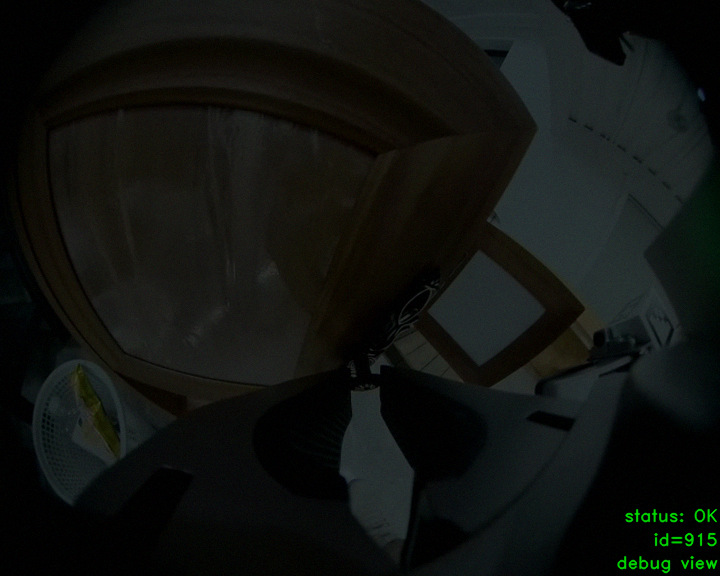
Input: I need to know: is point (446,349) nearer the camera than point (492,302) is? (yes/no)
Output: No.
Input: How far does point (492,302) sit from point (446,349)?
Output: The estimated distance from point (492,302) to point (446,349) is 15.2 centimetres.
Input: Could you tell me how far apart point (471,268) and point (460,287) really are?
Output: A straight line from point (471,268) to point (460,287) would be 4.7 centimetres long.
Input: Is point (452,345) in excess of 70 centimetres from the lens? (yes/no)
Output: No.
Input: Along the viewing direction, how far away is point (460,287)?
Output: The depth of point (460,287) is 33.3 centimetres.
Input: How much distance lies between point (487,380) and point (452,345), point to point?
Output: As the crow flies, point (487,380) to point (452,345) is 11.0 centimetres.
